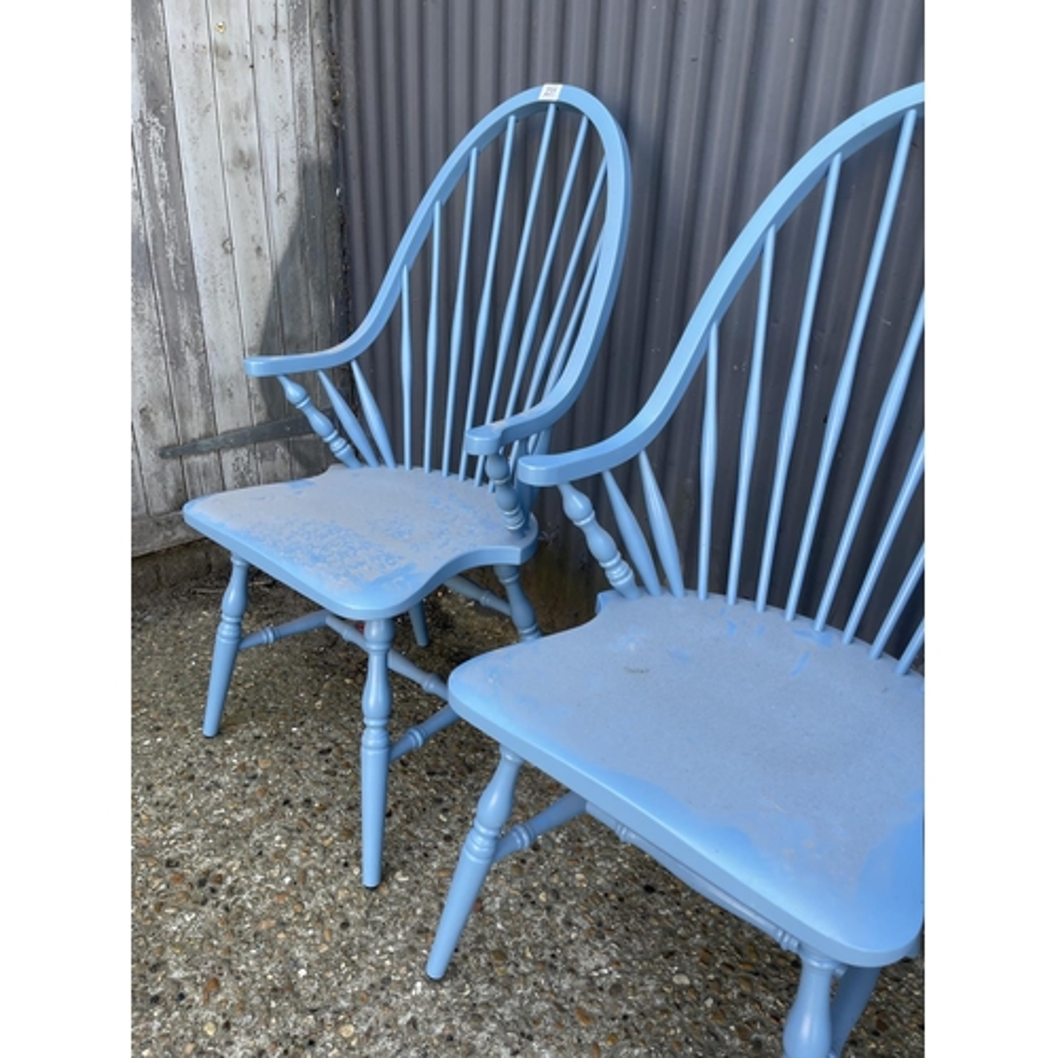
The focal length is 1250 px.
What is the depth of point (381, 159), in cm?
224.5
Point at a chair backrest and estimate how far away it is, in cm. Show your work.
Location: (790, 407)
Edge pixels: (726, 593), (904, 89)
Span in the image = sqrt((904 - 726)^2 + (593 - 89)^2) = 535 px
Physical span: about 68.1 cm
Distance = focal length * physical span / span in the image = 1250 * 68.1 / 535 = 159.1 cm
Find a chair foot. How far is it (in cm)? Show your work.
Location: (375, 750)
Edge pixels: (371, 887), (379, 621)
Span in the image = sqrt((379 - 371)^2 + (887 - 621)^2) = 266 px
Physical span: about 35.4 cm
Distance = focal length * physical span / span in the image = 1250 * 35.4 / 266 = 166.4 cm
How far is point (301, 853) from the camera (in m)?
1.774
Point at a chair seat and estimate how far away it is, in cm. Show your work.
Location: (733, 756)
Edge pixels: (500, 650), (919, 858)
Span in the image = sqrt((919 - 500)^2 + (858 - 650)^2) = 468 px
Physical span: about 48.3 cm
Distance = focal length * physical span / span in the image = 1250 * 48.3 / 468 = 129.0 cm
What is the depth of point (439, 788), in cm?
191.3
